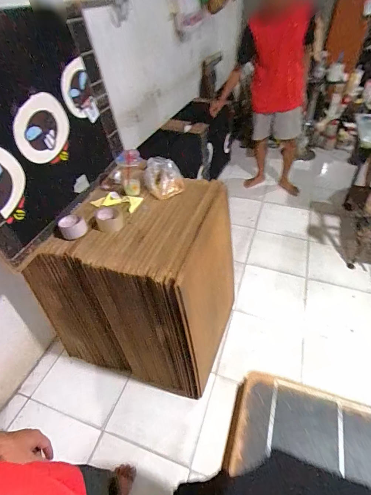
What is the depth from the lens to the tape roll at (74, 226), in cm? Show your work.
Edge pixels: (57, 227), (88, 227)
Actual span parallel to the image plane: about 10.4 cm
Span in pixels = 88 - 57 = 31 px
Focal length: about 290 px
Depth = focal length * actual span / span in pixels = 290 * 10.4 / 31 = 97.3 cm
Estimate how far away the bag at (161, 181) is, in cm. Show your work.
Edge pixels: (162, 157), (162, 200)
Actual span parallel to the image plane: about 17.6 cm
Span in pixels = 200 - 157 = 43 px
Depth = focal length * actual span / span in pixels = 290 * 17.6 / 43 = 118.7 cm
